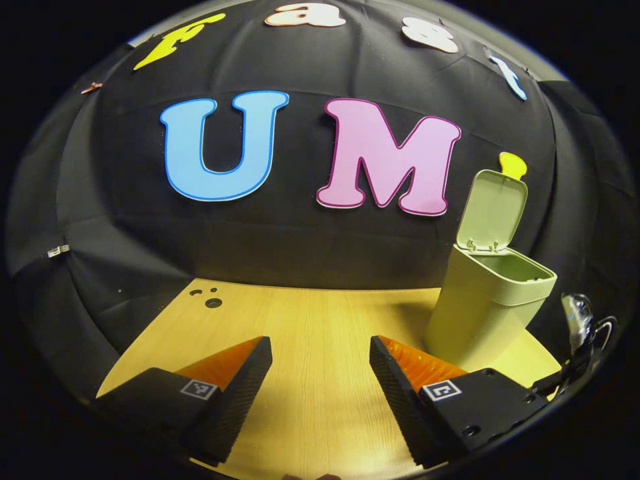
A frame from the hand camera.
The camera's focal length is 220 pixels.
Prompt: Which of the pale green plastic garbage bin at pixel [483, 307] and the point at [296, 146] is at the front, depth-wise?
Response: the pale green plastic garbage bin at pixel [483, 307]

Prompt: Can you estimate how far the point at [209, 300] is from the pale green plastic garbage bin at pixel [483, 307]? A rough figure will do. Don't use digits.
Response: six hundred seventy-three millimetres

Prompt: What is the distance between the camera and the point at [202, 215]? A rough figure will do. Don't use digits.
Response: four hundred ninety millimetres

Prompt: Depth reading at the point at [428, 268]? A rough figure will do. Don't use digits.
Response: six hundred six millimetres

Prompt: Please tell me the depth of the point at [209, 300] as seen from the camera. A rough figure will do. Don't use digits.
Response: five hundred fifty millimetres

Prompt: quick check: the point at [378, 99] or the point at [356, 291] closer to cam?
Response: the point at [378, 99]

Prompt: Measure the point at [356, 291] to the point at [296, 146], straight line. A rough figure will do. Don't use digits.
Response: five hundred four millimetres

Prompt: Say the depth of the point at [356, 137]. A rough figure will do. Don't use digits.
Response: four hundred twenty-three millimetres

